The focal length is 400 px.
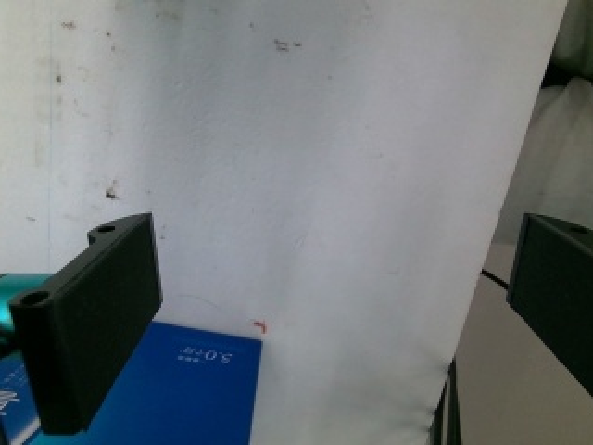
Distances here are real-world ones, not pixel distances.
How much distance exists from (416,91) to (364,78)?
0.03m

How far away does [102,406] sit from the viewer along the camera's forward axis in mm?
202

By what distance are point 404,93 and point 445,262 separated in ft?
0.39

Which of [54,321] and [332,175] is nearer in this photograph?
[54,321]

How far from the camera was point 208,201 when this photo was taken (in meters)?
0.27

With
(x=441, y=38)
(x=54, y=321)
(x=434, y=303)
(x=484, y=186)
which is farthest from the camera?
(x=434, y=303)

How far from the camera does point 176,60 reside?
0.24m

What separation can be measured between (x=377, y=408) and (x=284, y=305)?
11.3cm

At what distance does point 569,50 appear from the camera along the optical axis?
40.5cm

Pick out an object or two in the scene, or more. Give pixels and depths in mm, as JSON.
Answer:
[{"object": "sheet", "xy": [295, 158], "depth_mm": 259}, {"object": "box", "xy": [184, 381], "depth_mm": 234}]

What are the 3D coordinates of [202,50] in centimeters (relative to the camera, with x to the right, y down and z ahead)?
(-5.6, -10.3, 24.1)

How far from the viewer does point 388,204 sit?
267 millimetres

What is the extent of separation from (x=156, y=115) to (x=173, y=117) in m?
0.01

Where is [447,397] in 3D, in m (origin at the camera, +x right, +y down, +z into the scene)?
(0.112, 0.130, 0.296)

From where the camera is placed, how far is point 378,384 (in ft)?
1.00

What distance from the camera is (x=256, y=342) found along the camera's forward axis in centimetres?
28.9

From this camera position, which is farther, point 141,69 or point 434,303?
point 434,303

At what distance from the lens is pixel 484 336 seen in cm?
59.1
